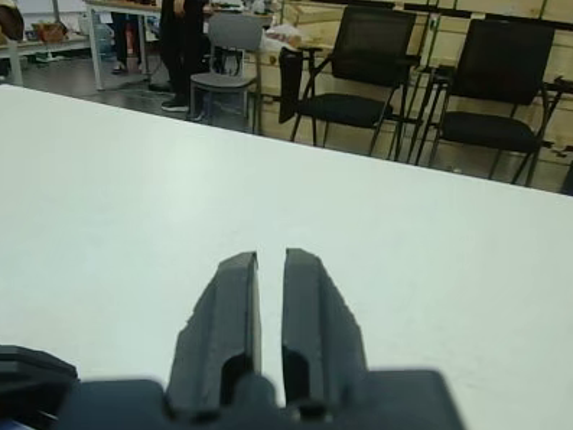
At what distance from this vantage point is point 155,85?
377.7cm

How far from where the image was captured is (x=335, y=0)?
8.964 ft

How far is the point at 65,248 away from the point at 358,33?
2.405 metres

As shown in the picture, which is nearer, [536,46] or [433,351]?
[433,351]

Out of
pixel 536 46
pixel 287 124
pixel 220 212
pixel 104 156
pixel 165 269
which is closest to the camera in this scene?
pixel 165 269

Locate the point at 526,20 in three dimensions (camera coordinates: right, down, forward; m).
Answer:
(1.180, -0.946, 2.311)

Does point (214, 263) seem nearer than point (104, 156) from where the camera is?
Yes

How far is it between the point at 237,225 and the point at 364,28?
7.600 ft

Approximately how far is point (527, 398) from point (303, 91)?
2441 mm

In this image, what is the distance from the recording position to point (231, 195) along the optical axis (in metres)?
0.482

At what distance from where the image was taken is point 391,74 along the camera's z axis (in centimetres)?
239.7

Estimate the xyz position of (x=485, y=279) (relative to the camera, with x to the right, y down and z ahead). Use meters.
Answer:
(0.172, 0.056, 0.373)

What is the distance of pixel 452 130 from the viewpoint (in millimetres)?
2186

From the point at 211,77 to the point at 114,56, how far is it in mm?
1908

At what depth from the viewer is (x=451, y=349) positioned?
287 mm

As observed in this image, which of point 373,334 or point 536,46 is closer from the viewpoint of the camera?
point 373,334

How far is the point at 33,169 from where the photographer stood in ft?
1.651

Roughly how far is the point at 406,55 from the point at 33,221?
7.589ft

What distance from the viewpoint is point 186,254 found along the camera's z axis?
366mm

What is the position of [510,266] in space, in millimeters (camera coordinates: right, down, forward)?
(204, 47, 396)

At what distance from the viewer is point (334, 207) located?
18.89 inches

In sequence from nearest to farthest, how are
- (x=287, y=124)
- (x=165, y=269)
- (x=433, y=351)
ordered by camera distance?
1. (x=433, y=351)
2. (x=165, y=269)
3. (x=287, y=124)

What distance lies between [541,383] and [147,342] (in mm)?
254
